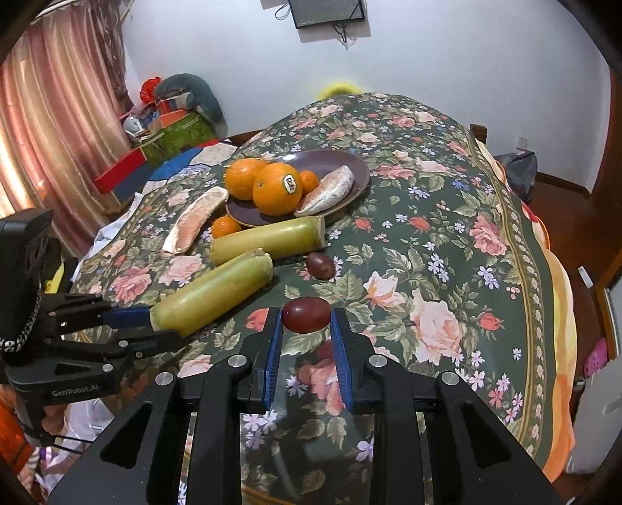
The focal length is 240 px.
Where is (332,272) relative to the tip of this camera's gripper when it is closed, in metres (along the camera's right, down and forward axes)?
(0.023, -0.024, 0.074)

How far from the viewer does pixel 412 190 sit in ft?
0.896

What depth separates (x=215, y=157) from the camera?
96.2 centimetres

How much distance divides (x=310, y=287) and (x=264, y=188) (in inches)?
4.81

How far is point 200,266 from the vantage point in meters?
0.250

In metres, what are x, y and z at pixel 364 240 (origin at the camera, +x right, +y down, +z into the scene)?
(0.058, -0.017, 0.224)

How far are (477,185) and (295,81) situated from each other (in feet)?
4.682

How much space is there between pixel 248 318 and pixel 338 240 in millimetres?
113

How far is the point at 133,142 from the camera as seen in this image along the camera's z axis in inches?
52.33

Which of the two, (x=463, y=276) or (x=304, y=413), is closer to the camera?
(x=304, y=413)

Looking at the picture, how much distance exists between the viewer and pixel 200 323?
6.87 inches

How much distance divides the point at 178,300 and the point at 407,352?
17.4 cm

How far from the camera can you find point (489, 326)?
0.151 m

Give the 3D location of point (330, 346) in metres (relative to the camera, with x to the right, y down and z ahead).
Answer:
(0.018, 0.061, 0.158)

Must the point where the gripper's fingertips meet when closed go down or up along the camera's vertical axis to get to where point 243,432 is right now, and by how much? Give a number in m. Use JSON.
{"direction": "down", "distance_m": 0.073}

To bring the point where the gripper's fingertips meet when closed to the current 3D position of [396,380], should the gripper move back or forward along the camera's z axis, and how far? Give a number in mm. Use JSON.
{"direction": "back", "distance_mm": 66}

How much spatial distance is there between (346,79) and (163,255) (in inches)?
56.74

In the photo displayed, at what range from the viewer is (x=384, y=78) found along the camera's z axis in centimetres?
106.4

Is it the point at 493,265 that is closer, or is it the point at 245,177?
the point at 493,265

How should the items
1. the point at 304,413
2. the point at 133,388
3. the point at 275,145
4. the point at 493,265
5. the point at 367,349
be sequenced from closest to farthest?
1. the point at 367,349
2. the point at 304,413
3. the point at 133,388
4. the point at 493,265
5. the point at 275,145

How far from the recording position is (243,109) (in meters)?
1.449

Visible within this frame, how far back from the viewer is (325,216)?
0.865ft

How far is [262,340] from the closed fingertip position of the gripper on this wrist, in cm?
4.4

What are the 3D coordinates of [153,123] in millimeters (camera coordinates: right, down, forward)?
(-1030, -918, 1218)

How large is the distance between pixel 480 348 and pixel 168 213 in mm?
436

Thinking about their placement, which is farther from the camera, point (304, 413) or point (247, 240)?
point (247, 240)

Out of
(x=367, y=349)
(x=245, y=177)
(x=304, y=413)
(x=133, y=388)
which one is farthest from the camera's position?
(x=245, y=177)
